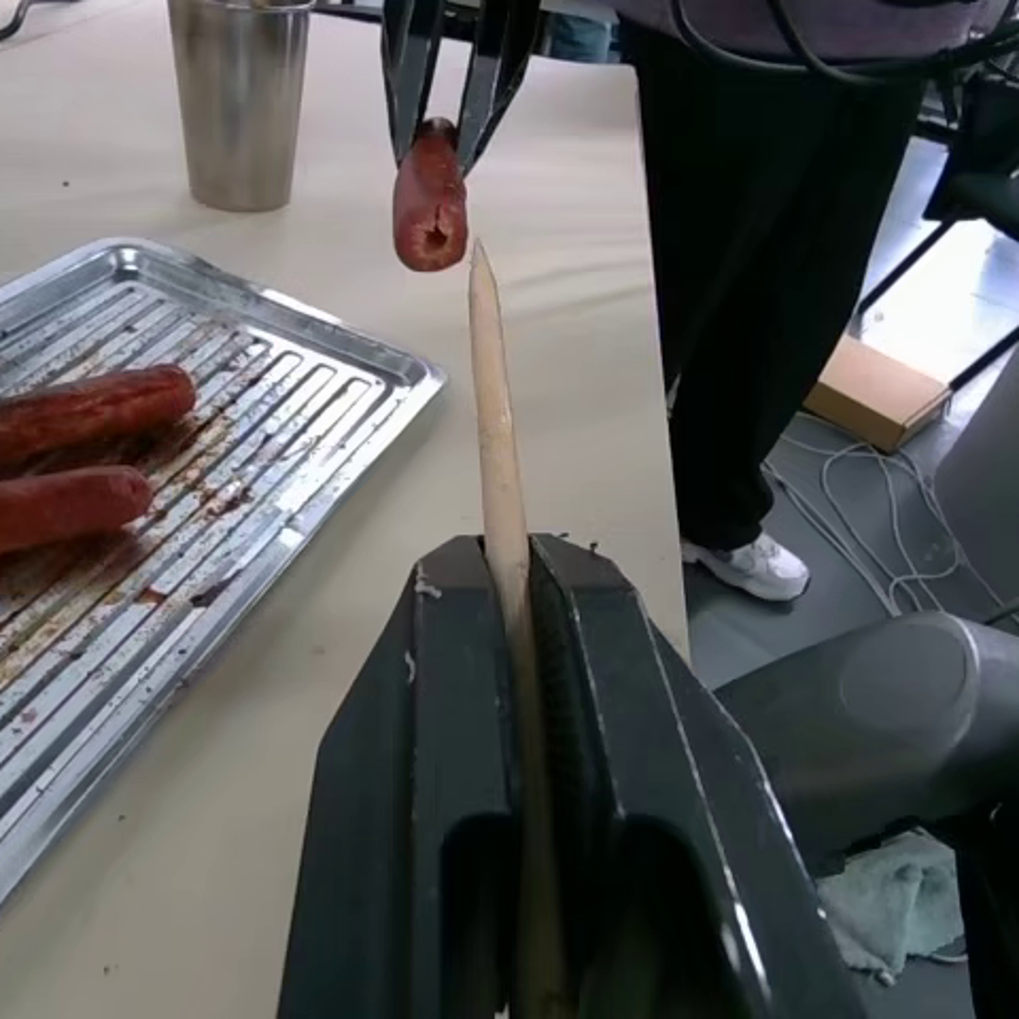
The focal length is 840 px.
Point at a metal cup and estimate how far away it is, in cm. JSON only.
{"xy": [238, 47], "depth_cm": 34.7}
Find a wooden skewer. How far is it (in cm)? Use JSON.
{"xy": [540, 966], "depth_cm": 6.6}
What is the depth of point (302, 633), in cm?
19.7
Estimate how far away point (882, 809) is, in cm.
36.0
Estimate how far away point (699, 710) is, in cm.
6.6
